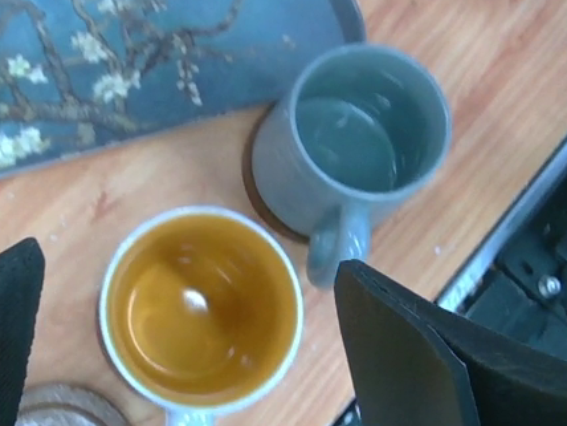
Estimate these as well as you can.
- Estimate the distance between the camera and pixel (451, 43). Measure in metres.
= 0.455
- Checking: how far is the tray at (176, 19) from my camera right now? Measure in metres.
= 0.400
- Need the closer of pixel (74, 31) and pixel (382, 398) to the camera.
= pixel (382, 398)
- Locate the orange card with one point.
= not visible
